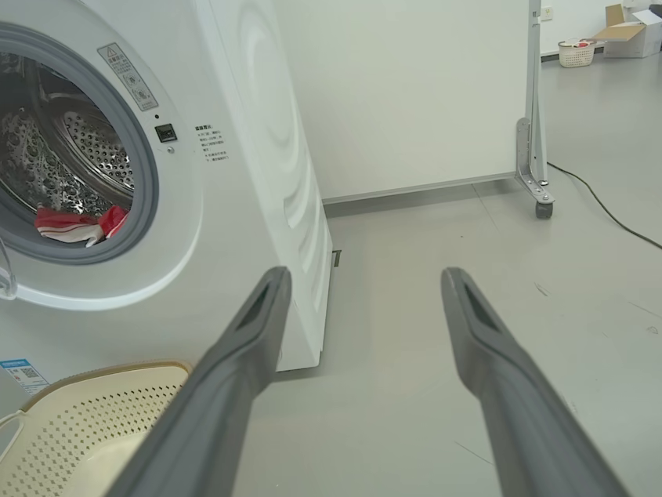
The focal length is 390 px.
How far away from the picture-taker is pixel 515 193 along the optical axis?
1078mm

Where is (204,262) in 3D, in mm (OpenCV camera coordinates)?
(-172, 19, 537)

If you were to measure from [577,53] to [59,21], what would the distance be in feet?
8.94

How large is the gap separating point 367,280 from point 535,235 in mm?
411

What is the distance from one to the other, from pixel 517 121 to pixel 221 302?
0.84 meters

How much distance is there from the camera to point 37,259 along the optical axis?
1.880ft

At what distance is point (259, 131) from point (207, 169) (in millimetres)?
102

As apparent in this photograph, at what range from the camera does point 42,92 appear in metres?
0.65

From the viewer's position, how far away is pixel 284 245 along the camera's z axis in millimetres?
561

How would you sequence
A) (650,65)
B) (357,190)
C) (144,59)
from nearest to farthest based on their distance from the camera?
(144,59)
(357,190)
(650,65)

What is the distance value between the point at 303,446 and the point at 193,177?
39.8cm

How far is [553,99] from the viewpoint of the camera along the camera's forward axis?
5.701 ft

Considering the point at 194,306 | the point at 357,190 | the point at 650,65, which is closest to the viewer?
the point at 194,306

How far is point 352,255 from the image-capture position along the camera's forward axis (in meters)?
0.97

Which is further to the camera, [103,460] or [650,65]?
[650,65]

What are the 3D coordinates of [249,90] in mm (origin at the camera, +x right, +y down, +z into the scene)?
(-105, -204, 500)

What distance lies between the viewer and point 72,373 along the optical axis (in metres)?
0.67

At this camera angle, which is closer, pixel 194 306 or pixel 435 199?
pixel 194 306

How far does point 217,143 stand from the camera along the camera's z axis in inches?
17.66

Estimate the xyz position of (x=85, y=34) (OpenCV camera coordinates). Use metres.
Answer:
(-0.259, -0.225, 0.404)

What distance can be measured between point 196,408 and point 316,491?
0.52 m

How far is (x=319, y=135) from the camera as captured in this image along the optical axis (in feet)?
3.31

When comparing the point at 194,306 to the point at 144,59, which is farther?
the point at 194,306
